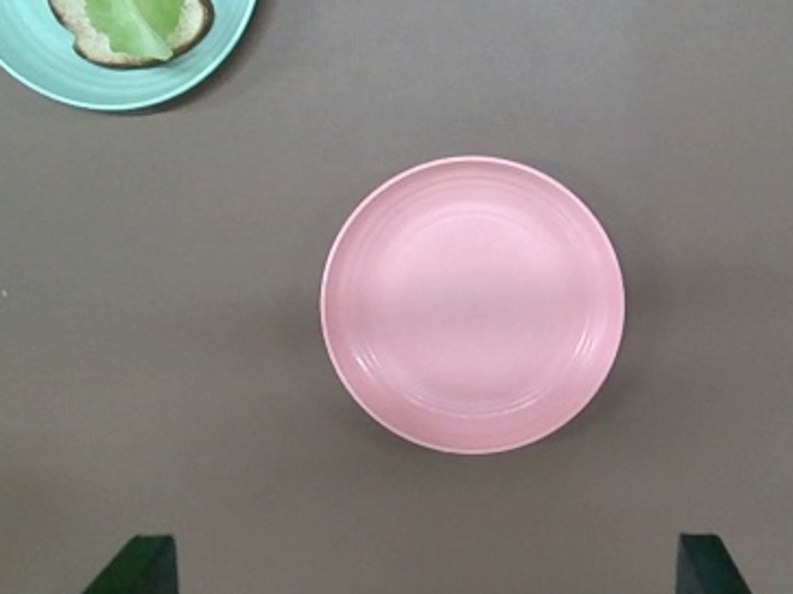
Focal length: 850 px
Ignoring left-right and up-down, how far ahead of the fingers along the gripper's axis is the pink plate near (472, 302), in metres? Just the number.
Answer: 0.41
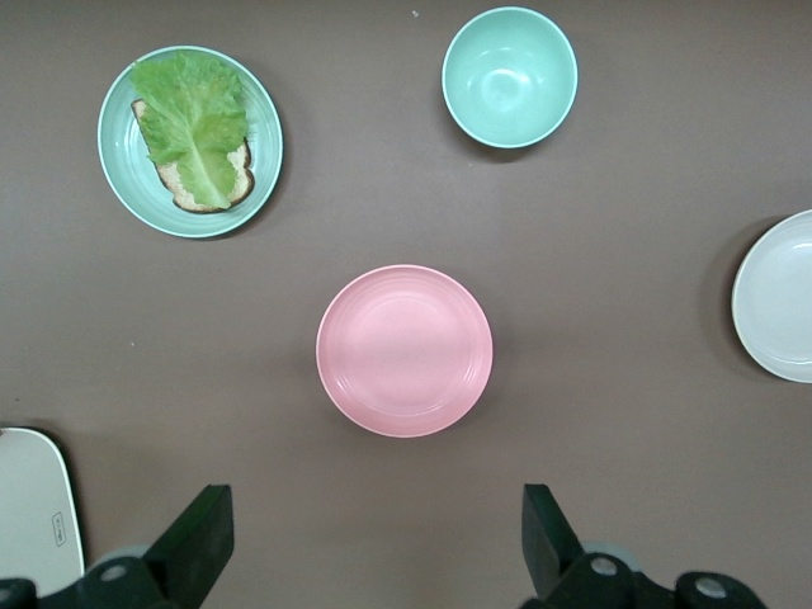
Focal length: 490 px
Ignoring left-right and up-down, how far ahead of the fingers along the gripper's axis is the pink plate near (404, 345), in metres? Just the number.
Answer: 0.41
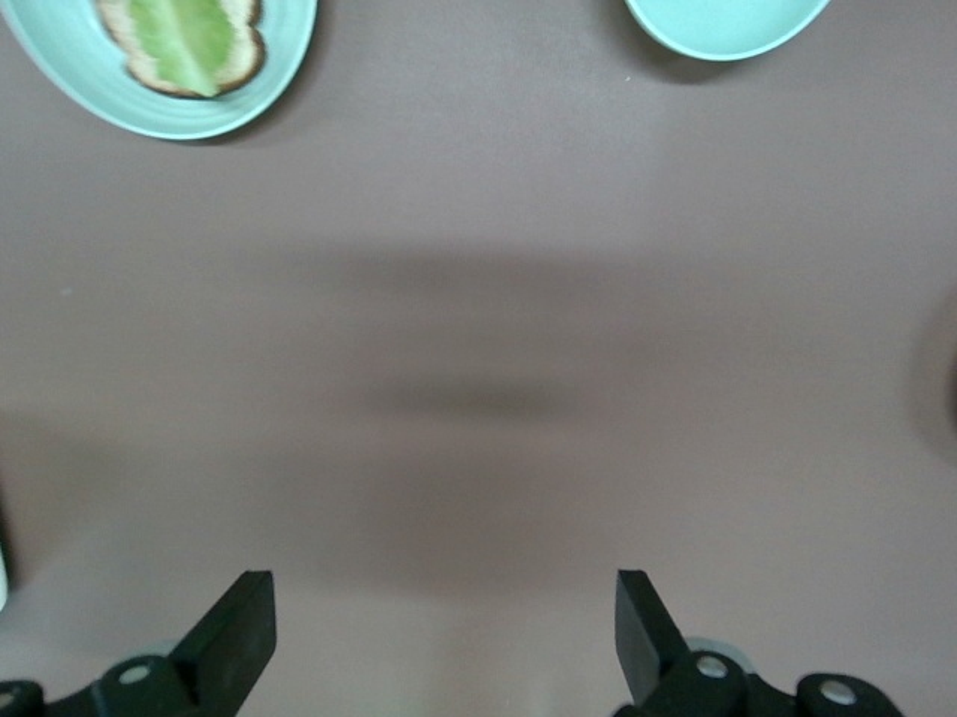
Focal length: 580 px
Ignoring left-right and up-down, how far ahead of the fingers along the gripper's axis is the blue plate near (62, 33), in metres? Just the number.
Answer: 0.23
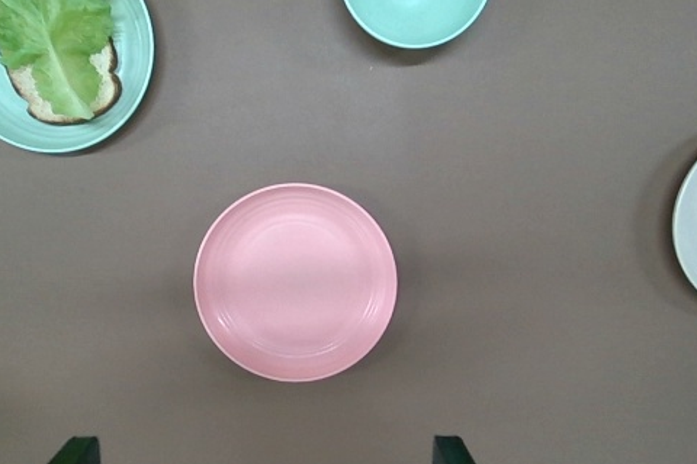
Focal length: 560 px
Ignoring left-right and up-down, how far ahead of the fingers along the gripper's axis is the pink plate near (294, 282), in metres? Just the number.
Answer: 0.41
